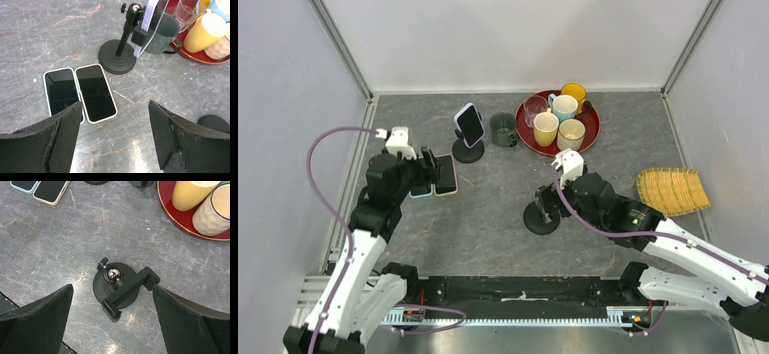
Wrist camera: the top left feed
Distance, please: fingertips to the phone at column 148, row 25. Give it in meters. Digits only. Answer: 0.140
